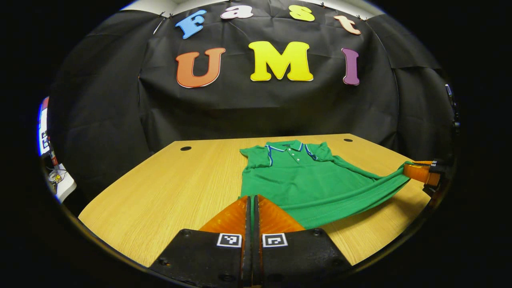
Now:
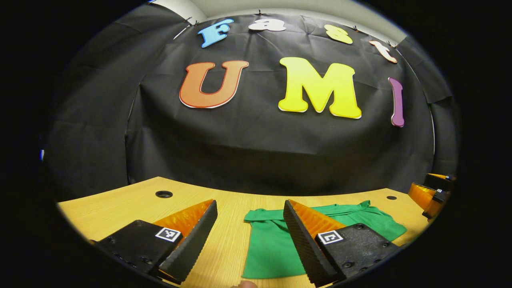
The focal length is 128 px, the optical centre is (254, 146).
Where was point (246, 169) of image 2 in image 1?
[234, 122]
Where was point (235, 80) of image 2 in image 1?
[217, 63]
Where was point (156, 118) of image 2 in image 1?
[162, 101]
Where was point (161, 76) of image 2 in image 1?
[155, 68]
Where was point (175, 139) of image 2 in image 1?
[182, 112]
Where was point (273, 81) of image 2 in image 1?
[245, 61]
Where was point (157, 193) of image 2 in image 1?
[181, 149]
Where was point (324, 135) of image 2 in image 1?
[284, 94]
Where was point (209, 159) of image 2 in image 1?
[209, 119]
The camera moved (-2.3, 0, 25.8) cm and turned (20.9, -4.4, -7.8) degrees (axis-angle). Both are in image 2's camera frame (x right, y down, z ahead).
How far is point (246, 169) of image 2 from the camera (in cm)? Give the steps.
In image 1: (234, 122)
Lens distortion: small
Corrected for the turn = (234, 122) rotated by (-20.9, 4.4, 7.8) degrees = (244, 167)
Shift in x = 244 - 246 = -2 px, too small to triangulate
Depth ≈ 45.8 cm
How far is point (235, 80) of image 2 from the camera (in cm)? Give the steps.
In image 1: (217, 63)
Lens distortion: too large to triangulate
Depth ≈ 45.4 cm
